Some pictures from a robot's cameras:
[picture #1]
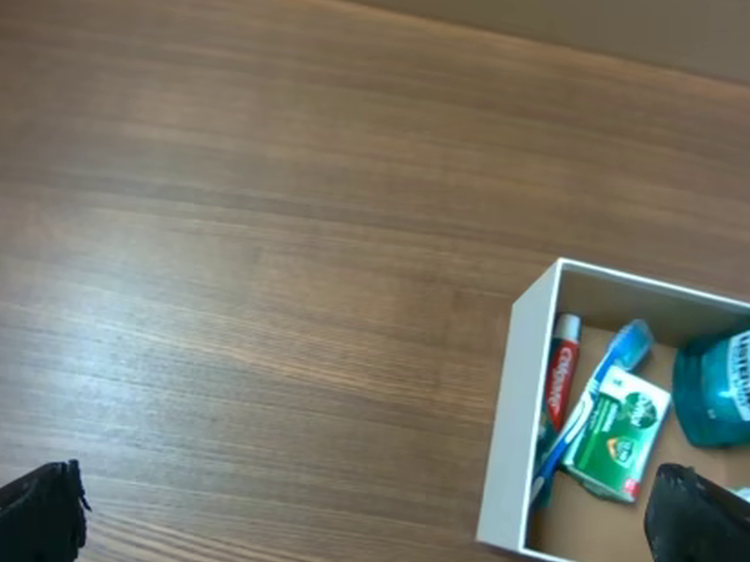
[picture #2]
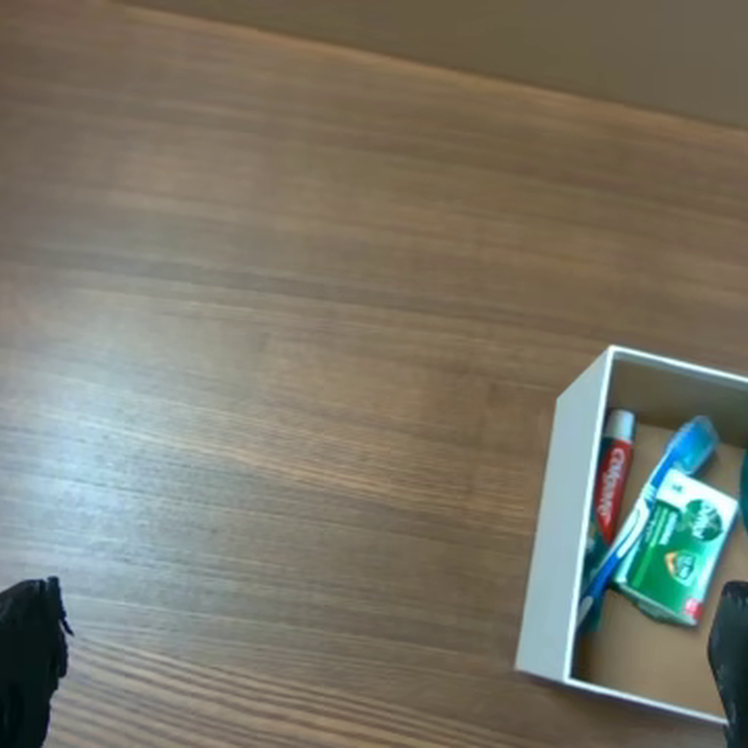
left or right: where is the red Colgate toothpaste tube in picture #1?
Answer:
right
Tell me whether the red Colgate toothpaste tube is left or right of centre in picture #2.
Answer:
right
